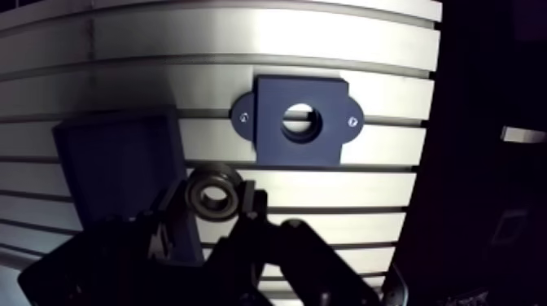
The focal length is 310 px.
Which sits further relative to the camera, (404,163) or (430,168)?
(430,168)

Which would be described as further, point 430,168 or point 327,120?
point 430,168

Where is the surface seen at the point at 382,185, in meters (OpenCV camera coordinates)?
(0.118, 0.026, 0.312)

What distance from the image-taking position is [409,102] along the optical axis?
276mm

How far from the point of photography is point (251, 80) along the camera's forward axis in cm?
26.5

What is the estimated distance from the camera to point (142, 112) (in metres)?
0.263

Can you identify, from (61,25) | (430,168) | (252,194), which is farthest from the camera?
(430,168)

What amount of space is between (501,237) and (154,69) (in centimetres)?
222.1

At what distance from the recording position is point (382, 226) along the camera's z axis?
33.4 centimetres

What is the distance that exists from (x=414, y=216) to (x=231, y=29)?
4.959 feet

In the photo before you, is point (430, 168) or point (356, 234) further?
point (430, 168)

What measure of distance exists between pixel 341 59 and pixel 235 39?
9.5cm

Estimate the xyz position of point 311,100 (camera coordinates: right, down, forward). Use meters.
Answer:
(0.033, -0.049, 0.249)

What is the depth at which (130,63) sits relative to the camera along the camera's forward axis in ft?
0.852

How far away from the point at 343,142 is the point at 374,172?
0.055m

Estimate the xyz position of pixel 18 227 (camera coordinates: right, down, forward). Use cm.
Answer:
(-35.5, 9.3, 32.6)

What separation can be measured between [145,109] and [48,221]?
0.218 m

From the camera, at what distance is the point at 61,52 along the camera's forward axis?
243 millimetres

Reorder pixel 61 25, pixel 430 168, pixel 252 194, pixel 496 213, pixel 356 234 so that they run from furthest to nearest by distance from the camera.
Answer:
pixel 496 213, pixel 430 168, pixel 356 234, pixel 61 25, pixel 252 194

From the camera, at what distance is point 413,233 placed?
1.529 metres

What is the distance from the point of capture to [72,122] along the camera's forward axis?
0.256 metres

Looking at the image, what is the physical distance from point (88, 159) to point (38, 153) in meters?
0.077

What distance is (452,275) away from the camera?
171.2 cm
